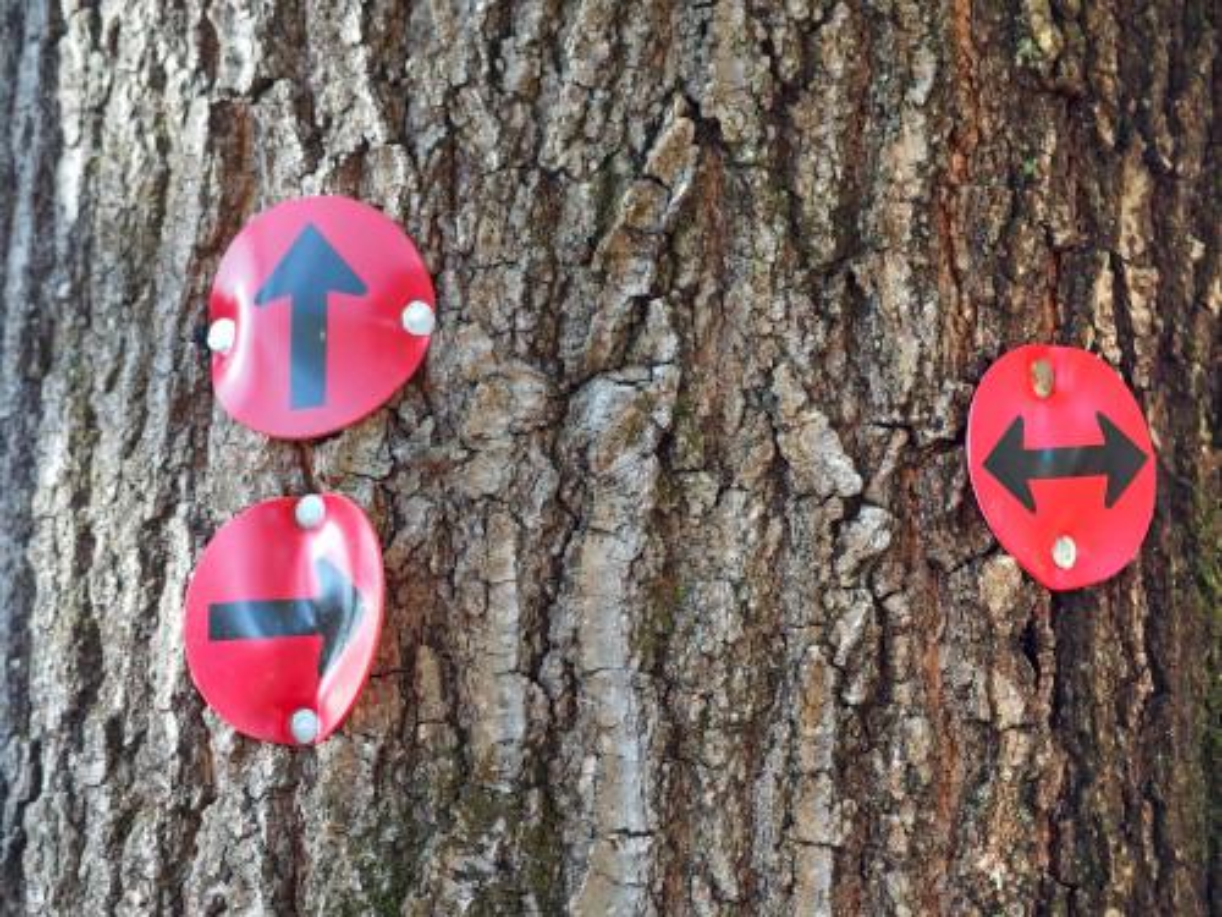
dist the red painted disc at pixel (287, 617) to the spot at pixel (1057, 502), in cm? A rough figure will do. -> Roughly 24 centimetres in a straight line.
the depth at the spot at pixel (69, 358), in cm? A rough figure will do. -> 74 centimetres or so.
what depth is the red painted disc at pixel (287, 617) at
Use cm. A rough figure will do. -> It's about 68 centimetres away.
